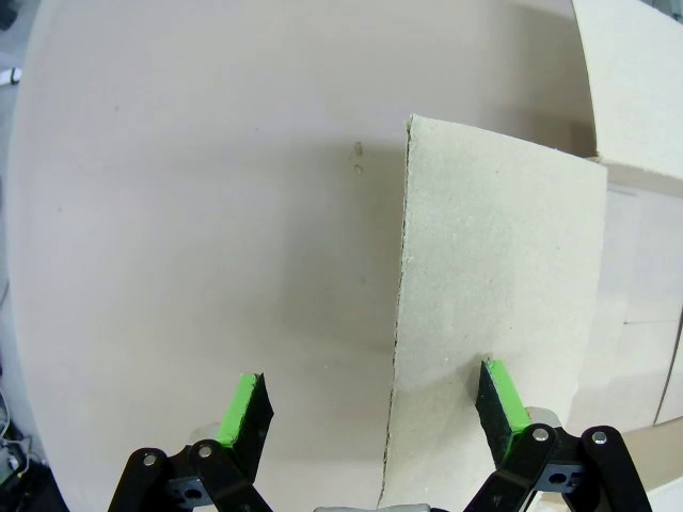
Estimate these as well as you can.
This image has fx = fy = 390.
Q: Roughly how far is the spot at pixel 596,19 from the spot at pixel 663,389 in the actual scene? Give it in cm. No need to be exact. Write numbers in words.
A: Thirty-seven centimetres
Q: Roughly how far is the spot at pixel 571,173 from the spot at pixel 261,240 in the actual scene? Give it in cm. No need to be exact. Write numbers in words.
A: Twenty centimetres
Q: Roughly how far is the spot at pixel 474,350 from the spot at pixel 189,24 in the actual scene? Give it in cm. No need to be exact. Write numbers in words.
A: Thirty centimetres
